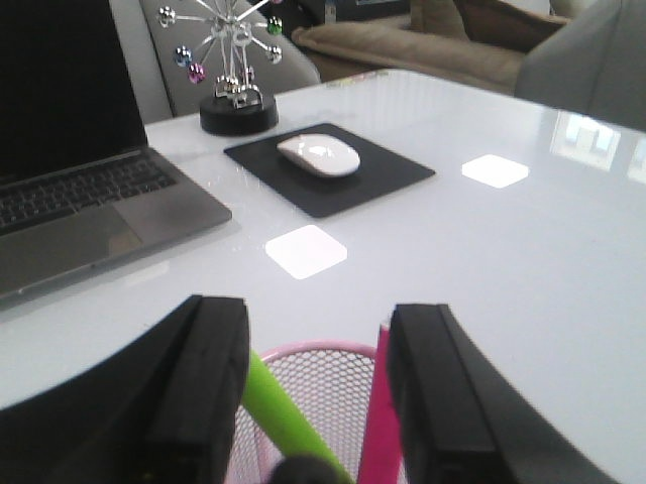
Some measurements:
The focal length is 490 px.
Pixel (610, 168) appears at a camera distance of 55.5 cm.
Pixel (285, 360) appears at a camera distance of 19.7 cm.
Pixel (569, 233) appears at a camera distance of 44.6 cm.
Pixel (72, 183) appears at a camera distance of 50.9 cm.
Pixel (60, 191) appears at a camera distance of 49.4 cm.
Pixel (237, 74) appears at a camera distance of 66.6 cm.
